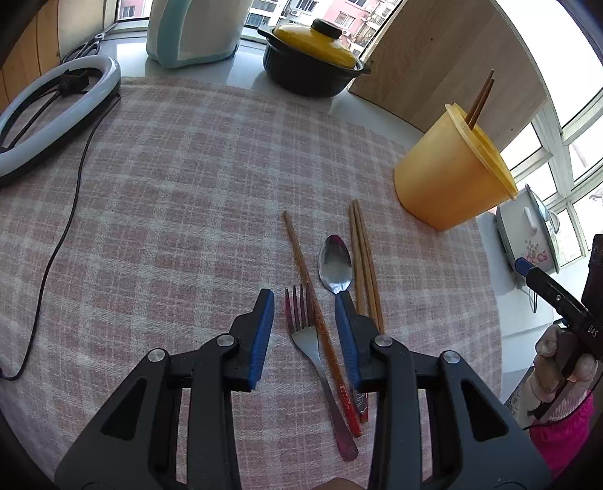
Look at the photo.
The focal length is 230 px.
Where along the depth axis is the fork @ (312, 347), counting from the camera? 0.172 metres
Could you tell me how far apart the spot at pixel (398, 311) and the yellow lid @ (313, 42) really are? 0.366 metres
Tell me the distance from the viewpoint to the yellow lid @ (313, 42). 0.243 metres
